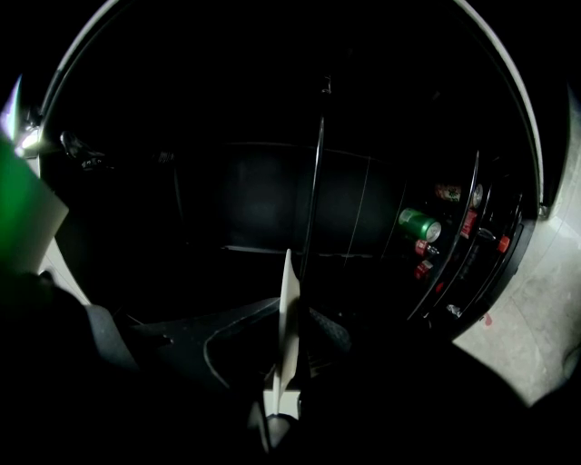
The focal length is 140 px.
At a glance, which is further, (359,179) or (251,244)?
(251,244)

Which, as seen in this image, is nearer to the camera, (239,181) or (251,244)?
(239,181)

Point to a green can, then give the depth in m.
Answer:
[418, 224], 0.294 m

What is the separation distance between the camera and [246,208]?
327 millimetres

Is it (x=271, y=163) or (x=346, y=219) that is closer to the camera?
(x=271, y=163)

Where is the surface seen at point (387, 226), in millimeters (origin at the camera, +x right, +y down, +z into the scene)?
(276, -11, 356)

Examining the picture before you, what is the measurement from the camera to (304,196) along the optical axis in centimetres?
31.4

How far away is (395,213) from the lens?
0.341m

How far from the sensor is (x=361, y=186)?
311mm

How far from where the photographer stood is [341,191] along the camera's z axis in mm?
315

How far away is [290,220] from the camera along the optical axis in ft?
1.118

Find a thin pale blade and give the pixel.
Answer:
(288,319)

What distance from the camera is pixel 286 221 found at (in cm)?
34.2

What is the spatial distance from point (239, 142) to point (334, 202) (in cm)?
26.3

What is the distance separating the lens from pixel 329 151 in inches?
10.89

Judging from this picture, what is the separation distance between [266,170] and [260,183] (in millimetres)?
32

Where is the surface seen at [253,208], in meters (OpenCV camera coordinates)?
(-0.096, -0.054, 0.328)

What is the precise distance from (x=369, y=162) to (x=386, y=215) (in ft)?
0.516

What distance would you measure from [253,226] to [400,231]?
0.433 metres
